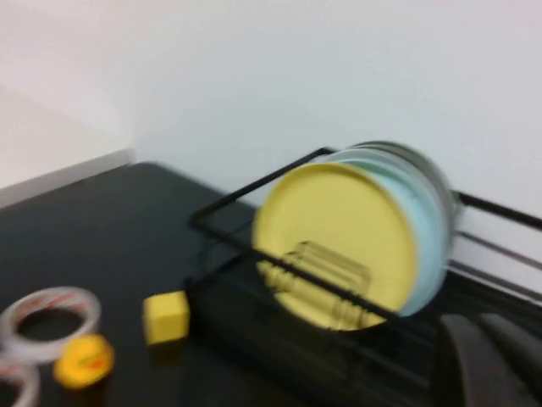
Which sits in front relative to the camera, the plate at (334, 230) or the spot at (130, 119)?

plate at (334, 230)

Where along the depth axis is the spot at (331, 138), counting from the camera? Measure in m. Roughly is fine. Just the number.

0.72

Could you estimate how far the spot at (441, 284) is from the camera? Measure in m. Roughly is fine. Just the number.

0.64

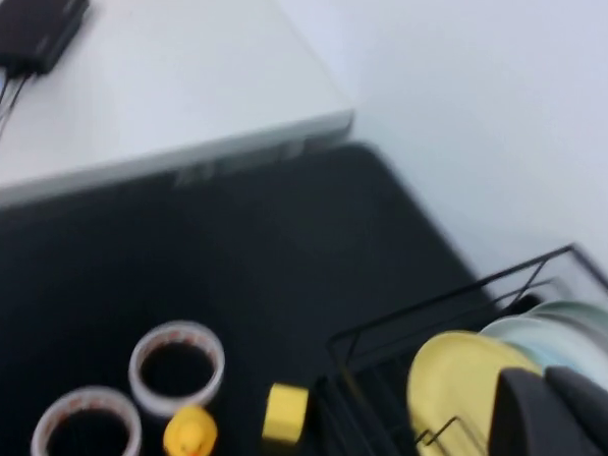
Which sits in front relative to the camera, the spot at (425, 167) or the spot at (577, 156)?

spot at (577, 156)

Where along the depth axis is the rack at (420, 316), counting from the camera? Measure in m. Roughly is fine. Just the number.

0.68

Could you estimate how far the spot at (395, 43) is from the camera? Measure in m. Roughly is fine. Just the number.

0.80

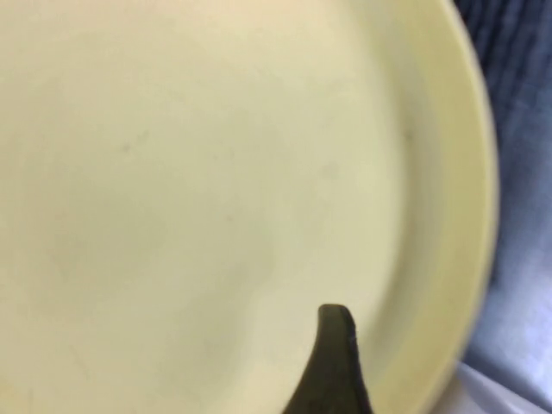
Where along the depth axis is the spot at (427, 241), counting from the camera? Measure in m. Roughly is fine. Just the number.

0.15

Could you estimate how far the plate at (191, 191) is from the camera? Measure in m. Roughly is fine. Just the number.

0.15

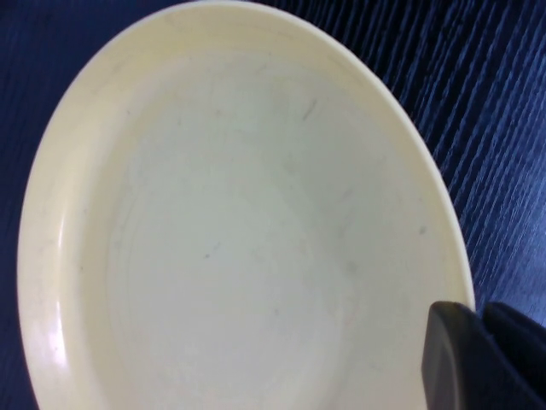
Where along the depth axis is the pale yellow plate at (240, 222), counting from the camera? Measure in m. Roughly is fine. Just the number.

0.19

Could you estimate how far the spot at (45, 106) is from the camera? Measure in m. Roughly is fine. Just the number.

0.24

